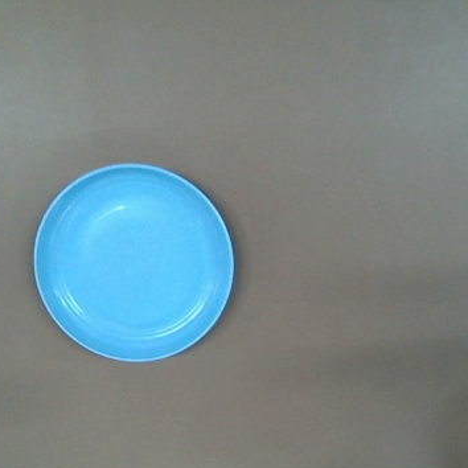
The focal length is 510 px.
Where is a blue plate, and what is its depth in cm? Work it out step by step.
Pixel: (134, 246)
Edges: (35, 262), (233, 262)
Apparent size = 233 − 35 = 198 px
Real size ≈ 20.0 cm
Distance from the camera = focal length × real size ÷ apparent size = 510 × 20.0 ÷ 198 = 51.5 cm
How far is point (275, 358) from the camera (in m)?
0.559
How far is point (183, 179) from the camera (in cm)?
48.8
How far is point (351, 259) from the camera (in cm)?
53.0
